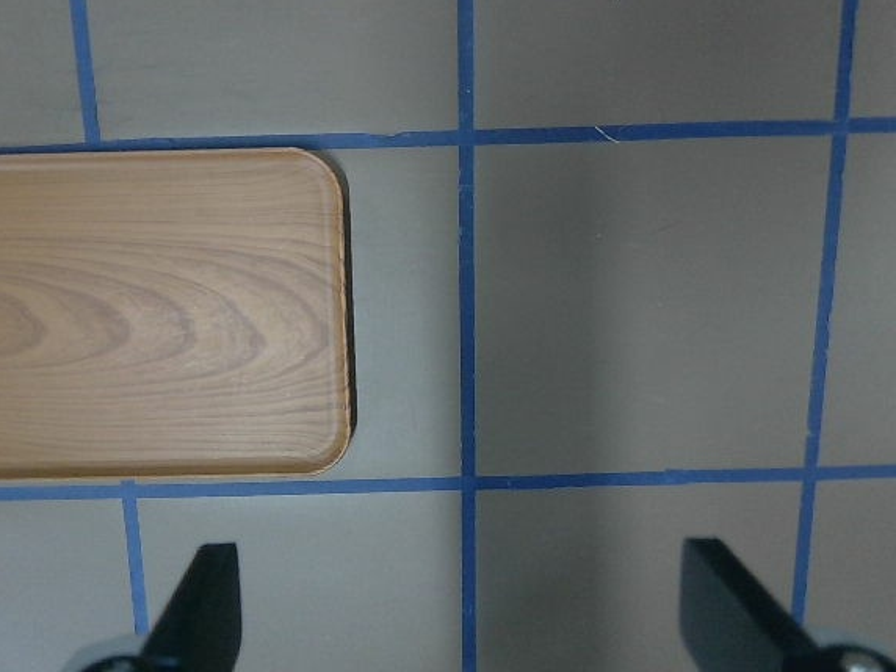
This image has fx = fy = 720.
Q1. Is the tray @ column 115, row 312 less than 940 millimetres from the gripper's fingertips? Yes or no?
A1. Yes.

